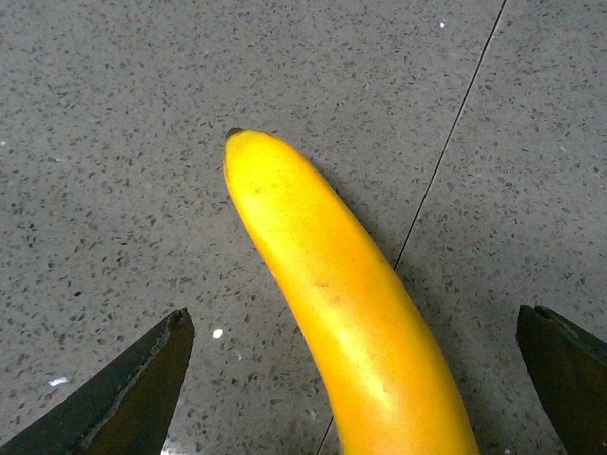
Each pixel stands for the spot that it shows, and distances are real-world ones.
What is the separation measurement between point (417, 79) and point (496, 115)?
0.041 metres

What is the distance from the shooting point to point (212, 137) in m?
0.186

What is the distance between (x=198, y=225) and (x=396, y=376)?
0.101 m

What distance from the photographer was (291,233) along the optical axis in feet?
0.422

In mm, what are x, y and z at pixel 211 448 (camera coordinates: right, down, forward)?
(-31, 75, 136)

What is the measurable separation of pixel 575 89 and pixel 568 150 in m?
0.036

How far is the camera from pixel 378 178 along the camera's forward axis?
173 mm

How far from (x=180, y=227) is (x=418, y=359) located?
0.108 metres

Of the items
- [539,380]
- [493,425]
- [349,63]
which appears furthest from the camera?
[349,63]

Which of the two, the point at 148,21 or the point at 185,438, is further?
the point at 148,21

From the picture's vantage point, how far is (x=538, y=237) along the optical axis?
15.9cm

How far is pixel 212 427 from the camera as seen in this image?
139mm

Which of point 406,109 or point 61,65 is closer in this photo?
point 406,109

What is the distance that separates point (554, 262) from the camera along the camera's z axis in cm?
15.5

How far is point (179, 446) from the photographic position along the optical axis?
0.137 metres

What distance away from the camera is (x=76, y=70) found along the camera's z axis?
0.207 meters

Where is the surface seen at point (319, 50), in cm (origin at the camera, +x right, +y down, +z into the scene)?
(0.8, -9.0, 20.3)

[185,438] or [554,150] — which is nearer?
[185,438]

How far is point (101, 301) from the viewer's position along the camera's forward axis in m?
0.159

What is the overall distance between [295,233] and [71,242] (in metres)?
0.104

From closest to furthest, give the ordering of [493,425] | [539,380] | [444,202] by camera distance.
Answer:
[539,380], [493,425], [444,202]

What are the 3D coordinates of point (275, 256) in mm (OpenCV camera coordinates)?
(-9, 9, 129)
